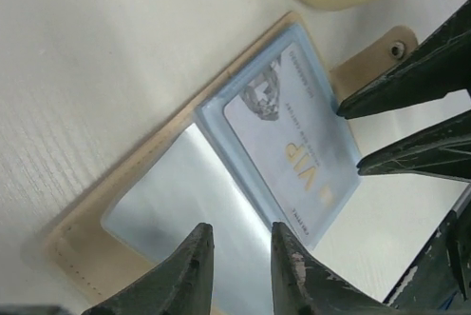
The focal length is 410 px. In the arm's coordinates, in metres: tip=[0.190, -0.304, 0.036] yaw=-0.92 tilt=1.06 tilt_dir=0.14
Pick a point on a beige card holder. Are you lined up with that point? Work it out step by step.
Beige card holder: at (102, 265)
Where the gripper would land if it went straight down: (195, 224)
Offset right in the image ≈ -0.041 m
Offset up in the image ≈ -0.011 m
Image right, in the arm's axes = (cos(yaw), sin(yaw)) = (cos(-0.92), sin(-0.92)) = (0.606, -0.796)
Image up, in the arm's axes = (-sin(yaw), cos(yaw)) = (0.796, 0.606)
Move = offset right * image right + offset up * image up = -0.041 * (0.606, -0.796) + (-0.011) * (0.796, 0.606) = (-0.034, 0.026) m
New position = tip + move = (0.190, -0.304) + (-0.034, 0.026) = (0.156, -0.278) m
Length of the move = sqrt((-0.034)^2 + 0.026^2) = 0.043 m
Lined up (within 0.02 m)? 0.043 >= 0.02, so no
